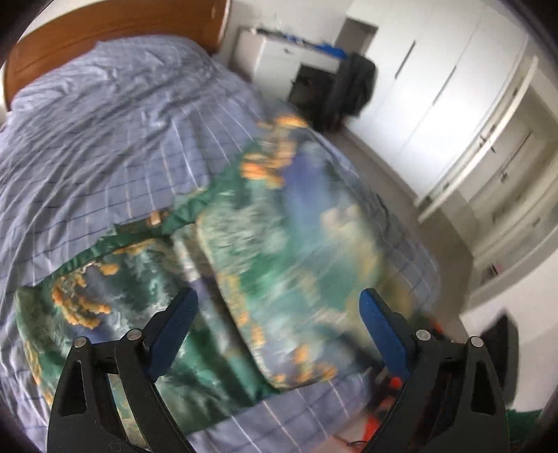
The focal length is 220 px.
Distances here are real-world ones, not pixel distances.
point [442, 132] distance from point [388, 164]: 66.7 centimetres
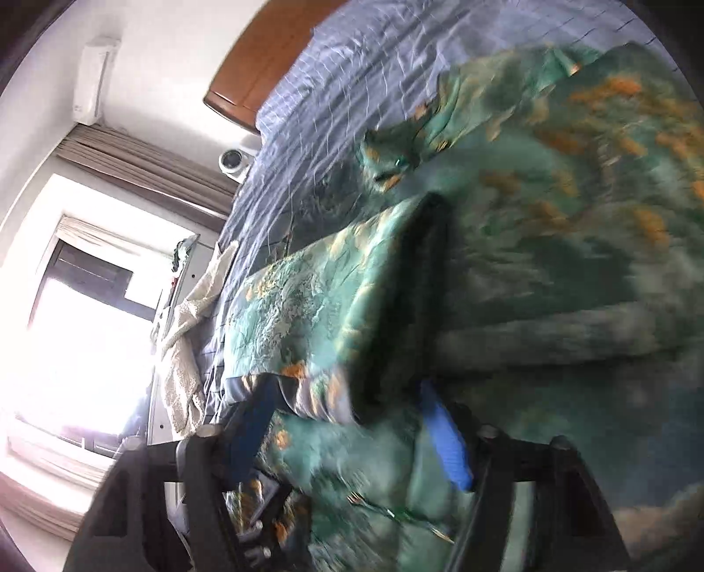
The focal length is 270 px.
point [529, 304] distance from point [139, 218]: 256.6 centimetres
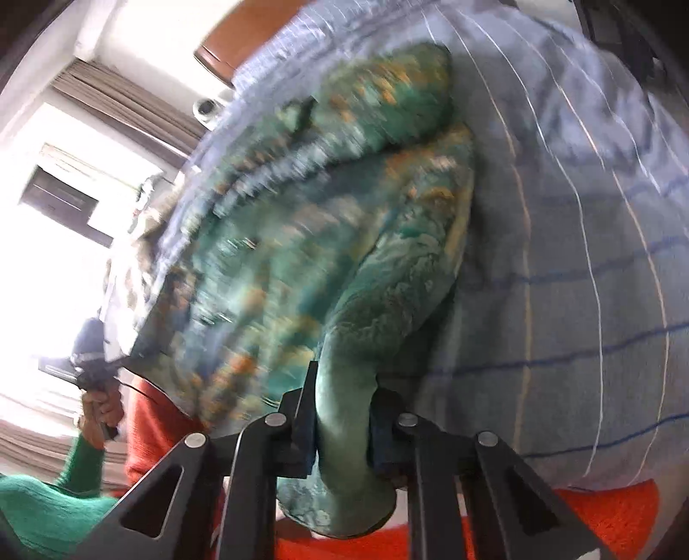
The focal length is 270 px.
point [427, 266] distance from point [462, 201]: 6.1 centimetres
